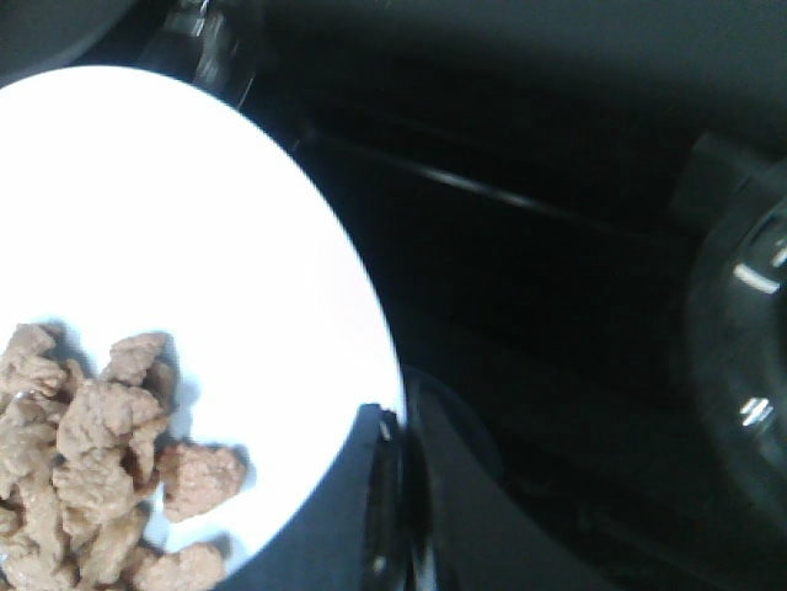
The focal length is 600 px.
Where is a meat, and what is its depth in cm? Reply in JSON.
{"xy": [201, 477], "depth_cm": 13.5}
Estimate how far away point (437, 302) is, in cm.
28.2
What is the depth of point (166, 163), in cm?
13.1
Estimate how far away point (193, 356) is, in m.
0.14
